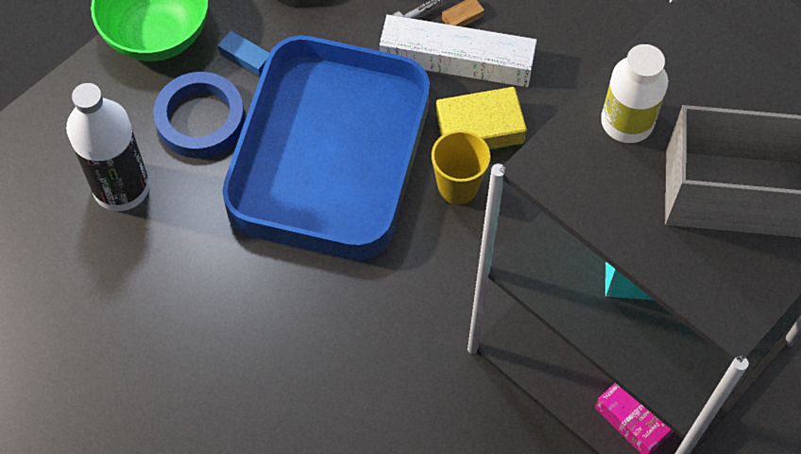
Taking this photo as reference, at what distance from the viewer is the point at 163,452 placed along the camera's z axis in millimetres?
1471

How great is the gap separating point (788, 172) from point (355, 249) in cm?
55.3

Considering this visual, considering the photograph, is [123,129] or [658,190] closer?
[658,190]

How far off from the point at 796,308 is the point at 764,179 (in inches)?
8.77

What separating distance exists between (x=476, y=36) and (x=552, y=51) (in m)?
0.105

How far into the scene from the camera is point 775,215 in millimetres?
1095

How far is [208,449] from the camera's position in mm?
1473

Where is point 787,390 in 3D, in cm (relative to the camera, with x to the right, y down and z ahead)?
(42.7, 18.0, 150.5)

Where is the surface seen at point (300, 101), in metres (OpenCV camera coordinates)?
(-0.122, -0.153, 1.664)

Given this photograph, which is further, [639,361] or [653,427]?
[653,427]

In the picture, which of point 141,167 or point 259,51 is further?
point 259,51

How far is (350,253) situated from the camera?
5.116ft

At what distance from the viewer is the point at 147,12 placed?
1719 millimetres

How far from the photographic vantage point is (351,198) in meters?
1.605

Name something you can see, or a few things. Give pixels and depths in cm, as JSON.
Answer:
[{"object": "sponge", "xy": [485, 117], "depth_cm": 161.4}, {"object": "block", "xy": [244, 52], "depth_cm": 167.9}]

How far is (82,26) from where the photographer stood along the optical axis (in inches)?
106.80

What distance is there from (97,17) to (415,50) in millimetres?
390

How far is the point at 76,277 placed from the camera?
156.2 centimetres
